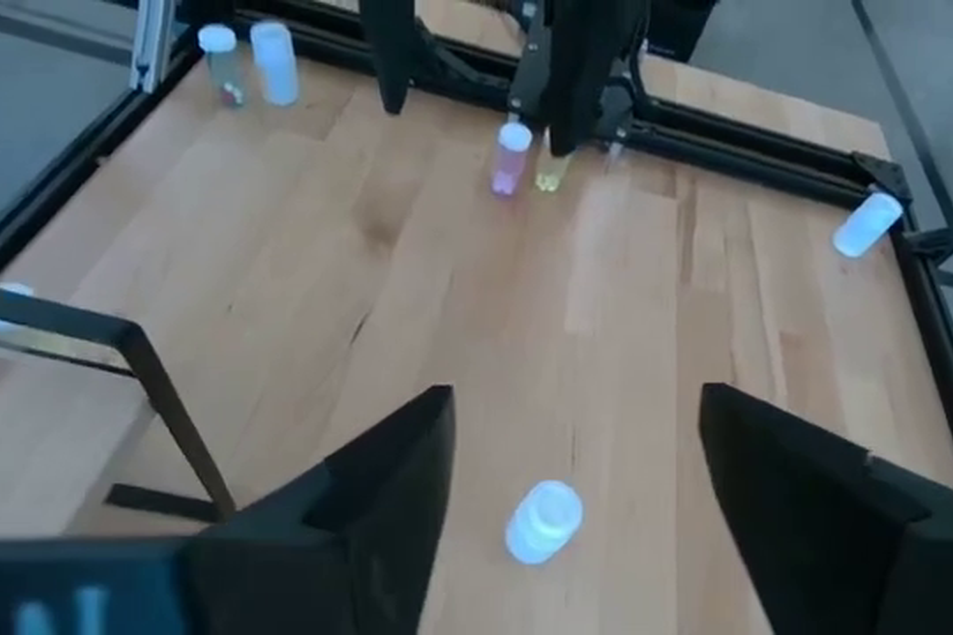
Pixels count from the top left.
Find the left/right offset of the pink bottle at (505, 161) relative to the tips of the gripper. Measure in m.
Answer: 0.036 m to the left
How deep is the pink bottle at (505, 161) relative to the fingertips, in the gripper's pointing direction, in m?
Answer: 0.403 m
